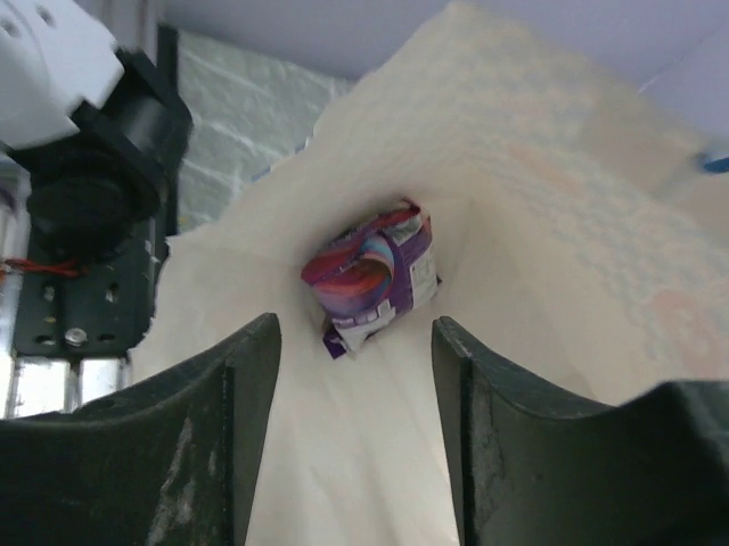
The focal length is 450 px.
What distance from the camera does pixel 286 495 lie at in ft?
1.088

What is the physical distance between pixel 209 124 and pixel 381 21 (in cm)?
26.8

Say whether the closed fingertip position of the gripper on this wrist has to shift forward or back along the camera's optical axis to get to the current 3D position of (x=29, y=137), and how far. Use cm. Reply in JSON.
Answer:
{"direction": "forward", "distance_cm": 6.7}

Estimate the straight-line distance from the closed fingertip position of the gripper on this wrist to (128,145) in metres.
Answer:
0.171

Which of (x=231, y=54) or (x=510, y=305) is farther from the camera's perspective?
(x=231, y=54)

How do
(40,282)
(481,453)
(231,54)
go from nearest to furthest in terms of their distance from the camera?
(481,453) < (40,282) < (231,54)

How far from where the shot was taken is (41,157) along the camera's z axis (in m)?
0.227

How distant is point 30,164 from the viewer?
0.233m

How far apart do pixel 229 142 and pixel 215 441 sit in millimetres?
407

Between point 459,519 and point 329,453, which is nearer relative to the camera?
point 459,519

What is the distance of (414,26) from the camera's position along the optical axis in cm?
57.4

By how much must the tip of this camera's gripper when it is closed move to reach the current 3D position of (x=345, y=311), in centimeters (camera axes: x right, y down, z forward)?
(-1.8, 1.5, 19.7)

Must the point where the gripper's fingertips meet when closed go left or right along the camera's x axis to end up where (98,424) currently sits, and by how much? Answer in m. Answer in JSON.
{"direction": "left", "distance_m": 0.031}

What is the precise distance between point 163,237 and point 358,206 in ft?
0.562

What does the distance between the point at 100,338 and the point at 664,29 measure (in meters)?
0.806

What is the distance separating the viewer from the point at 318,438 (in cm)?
36.2

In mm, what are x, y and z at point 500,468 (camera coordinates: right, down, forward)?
(21, 32, 72)

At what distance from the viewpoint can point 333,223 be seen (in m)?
0.324

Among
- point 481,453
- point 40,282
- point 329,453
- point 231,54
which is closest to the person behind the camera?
point 481,453

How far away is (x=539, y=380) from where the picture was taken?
0.294 feet

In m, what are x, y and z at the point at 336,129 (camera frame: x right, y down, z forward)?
(-0.017, -0.065, 0.208)

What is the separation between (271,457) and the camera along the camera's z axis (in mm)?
338

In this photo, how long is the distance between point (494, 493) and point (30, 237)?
0.360m

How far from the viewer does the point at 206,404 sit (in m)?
0.084

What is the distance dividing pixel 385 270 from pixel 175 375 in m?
0.261

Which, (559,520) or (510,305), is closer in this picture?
(559,520)

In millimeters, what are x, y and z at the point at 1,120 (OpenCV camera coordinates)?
(-174, -70, 208)
